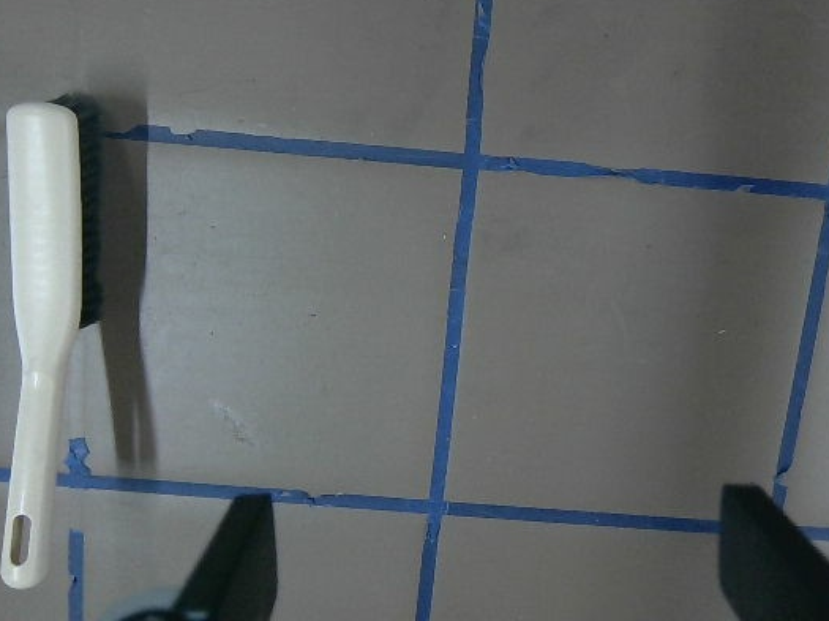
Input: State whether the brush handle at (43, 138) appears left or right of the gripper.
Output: left
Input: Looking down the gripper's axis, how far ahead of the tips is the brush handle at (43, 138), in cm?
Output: 25.8 cm
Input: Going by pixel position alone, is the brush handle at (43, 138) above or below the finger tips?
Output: above
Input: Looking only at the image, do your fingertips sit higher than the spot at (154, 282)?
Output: no
